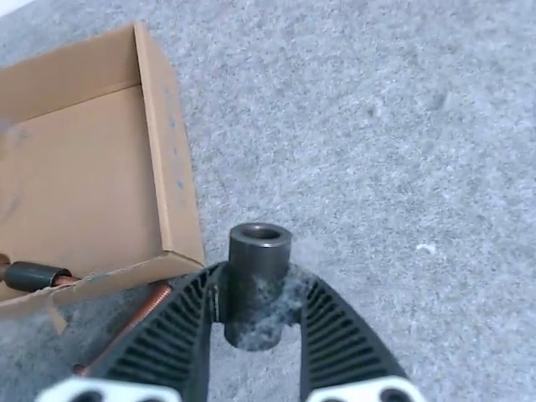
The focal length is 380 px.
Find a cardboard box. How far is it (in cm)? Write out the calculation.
Pixel: (97, 194)
Opposite edges: (68, 45), (103, 293)
Apparent size = √((103 − 68)² + (293 − 45)²) = 250 px
Actual size ≈ 16.0 cm
Distance = focal length × actual size / apparent size = 380 × 16.0 / 250 = 24.3 cm
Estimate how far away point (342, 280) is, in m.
0.215
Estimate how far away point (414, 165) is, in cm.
22.9
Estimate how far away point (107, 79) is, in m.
0.275
